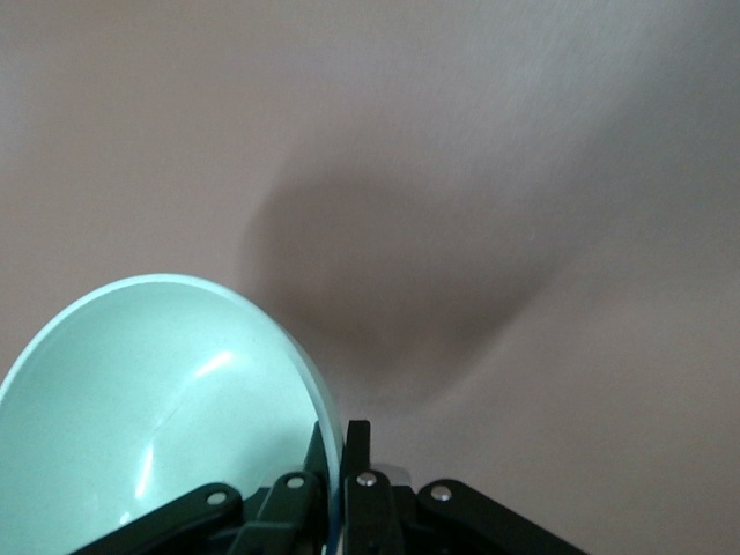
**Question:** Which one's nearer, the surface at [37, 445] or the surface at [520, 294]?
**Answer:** The surface at [37, 445].

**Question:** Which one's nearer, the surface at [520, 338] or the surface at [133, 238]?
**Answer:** The surface at [520, 338].

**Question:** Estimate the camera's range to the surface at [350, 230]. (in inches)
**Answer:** About 8.8 inches.

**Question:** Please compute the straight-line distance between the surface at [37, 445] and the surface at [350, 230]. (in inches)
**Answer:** About 6.0 inches.

